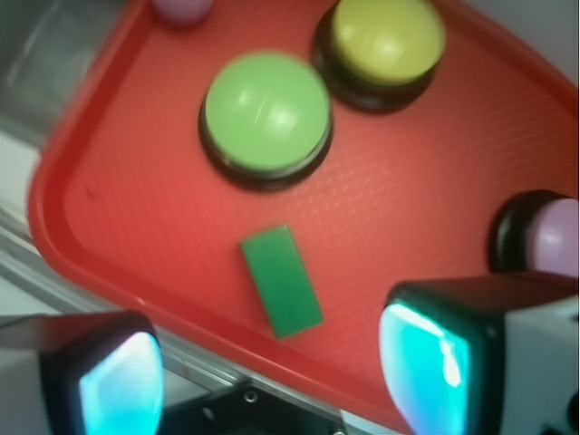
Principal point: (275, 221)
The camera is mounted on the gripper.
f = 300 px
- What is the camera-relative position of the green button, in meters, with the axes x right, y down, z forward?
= (-0.005, -0.060, 0.164)
